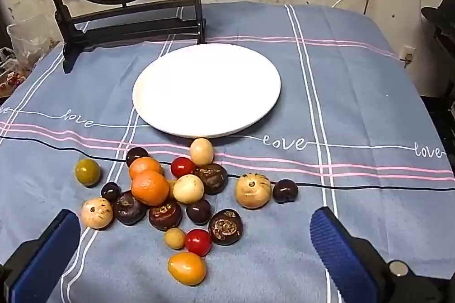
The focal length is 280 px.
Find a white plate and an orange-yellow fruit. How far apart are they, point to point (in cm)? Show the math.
White plate: pixel (200, 90), depth: about 50.3 cm
Orange-yellow fruit: pixel (150, 188), depth: about 32.3 cm
Gap across the image: about 15.6 cm
Depth gap = 50.3 - 32.3 = 18.0 cm
Total distance = sqrt(gap across the image^2 + depth gap^2) = sqrt(15.6^2 + 18.0^2) = 23.8 cm
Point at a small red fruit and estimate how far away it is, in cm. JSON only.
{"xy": [198, 241], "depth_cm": 29.7}
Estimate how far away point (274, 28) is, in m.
0.610
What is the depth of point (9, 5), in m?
1.315
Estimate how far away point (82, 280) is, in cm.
28.7
